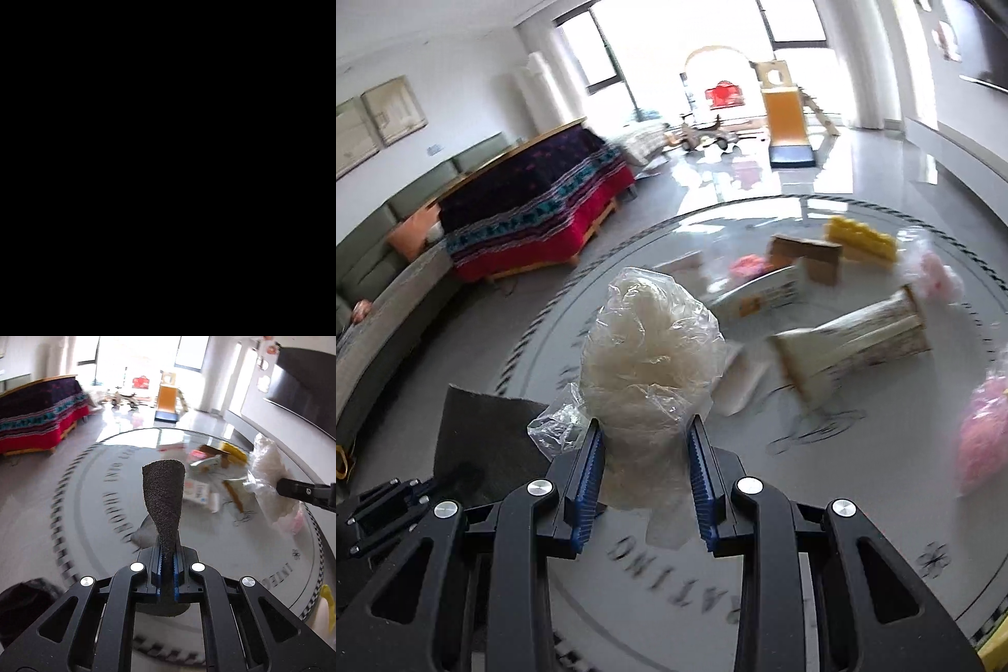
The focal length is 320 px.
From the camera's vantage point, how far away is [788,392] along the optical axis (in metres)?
0.294

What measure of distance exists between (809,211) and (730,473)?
571mm

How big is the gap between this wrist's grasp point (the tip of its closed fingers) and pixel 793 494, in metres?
0.172

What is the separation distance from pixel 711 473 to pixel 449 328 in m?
1.982

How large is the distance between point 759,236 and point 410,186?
8.938ft

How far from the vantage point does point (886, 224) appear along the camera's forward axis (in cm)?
44.1

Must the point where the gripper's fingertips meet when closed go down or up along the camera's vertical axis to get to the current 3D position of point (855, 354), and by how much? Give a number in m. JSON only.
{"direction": "up", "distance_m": 0.026}

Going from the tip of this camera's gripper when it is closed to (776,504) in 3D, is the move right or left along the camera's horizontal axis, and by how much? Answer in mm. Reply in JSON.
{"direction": "right", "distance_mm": 36}

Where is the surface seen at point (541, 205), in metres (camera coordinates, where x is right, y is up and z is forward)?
(-0.569, 0.589, 1.248)

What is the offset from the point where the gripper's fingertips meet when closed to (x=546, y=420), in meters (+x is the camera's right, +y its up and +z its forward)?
(-0.051, 0.001, 0.015)

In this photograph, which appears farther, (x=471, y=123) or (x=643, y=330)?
(x=471, y=123)

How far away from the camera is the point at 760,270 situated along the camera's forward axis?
376 mm

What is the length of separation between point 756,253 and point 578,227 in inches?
49.63

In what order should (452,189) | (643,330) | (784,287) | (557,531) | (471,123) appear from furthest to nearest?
(471,123)
(452,189)
(784,287)
(643,330)
(557,531)

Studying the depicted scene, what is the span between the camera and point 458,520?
0.055 metres

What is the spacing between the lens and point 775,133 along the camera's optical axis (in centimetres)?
207.8

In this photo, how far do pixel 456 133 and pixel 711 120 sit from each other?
2451 millimetres

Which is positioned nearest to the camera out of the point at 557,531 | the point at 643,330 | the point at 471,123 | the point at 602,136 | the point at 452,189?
the point at 557,531

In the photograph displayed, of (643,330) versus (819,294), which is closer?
(643,330)

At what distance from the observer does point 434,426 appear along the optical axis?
3.329 ft

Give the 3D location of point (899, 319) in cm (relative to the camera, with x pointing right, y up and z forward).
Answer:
(22.5, 1.9, 25.5)

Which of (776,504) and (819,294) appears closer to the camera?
(776,504)

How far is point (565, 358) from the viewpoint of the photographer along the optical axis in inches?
16.38

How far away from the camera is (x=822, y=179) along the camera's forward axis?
1.665 metres

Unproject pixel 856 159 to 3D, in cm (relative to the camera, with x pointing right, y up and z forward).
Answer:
(142.7, 133.4, 183.8)

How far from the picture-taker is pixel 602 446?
0.365ft

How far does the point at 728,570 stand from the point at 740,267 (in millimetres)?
329
